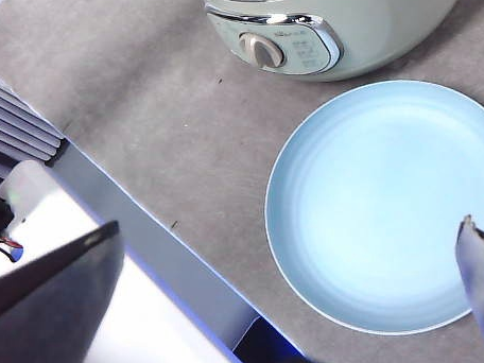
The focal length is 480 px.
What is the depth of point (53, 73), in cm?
64.0
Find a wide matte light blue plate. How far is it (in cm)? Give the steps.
Position in the image: (376, 179)
Edge pixels: (312, 307), (476, 103)
Size in pixels = sqrt((476 - 312)^2 + (307 - 103)^2) = 262 px
True size: about 19.9 cm
Distance = focal length * true size / size in pixels = 480 * 19.9 / 262 = 36.5 cm
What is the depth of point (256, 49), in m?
0.383
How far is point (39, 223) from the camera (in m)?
0.541
